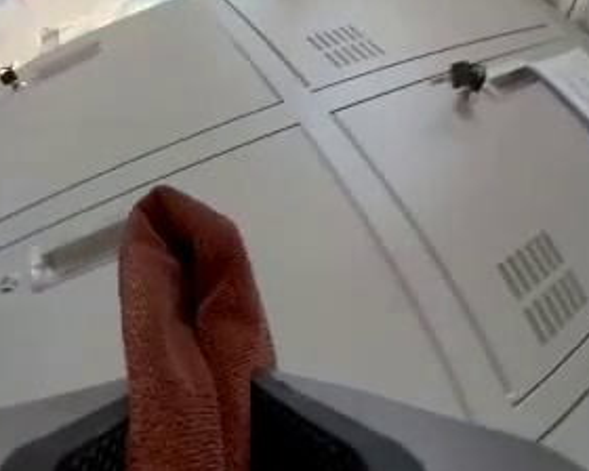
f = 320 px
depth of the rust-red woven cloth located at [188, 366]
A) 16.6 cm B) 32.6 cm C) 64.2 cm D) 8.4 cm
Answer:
D
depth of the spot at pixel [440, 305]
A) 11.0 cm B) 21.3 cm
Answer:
B
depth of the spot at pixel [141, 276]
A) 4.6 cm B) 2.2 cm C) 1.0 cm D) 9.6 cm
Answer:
D
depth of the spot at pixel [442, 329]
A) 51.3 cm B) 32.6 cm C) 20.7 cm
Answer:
C
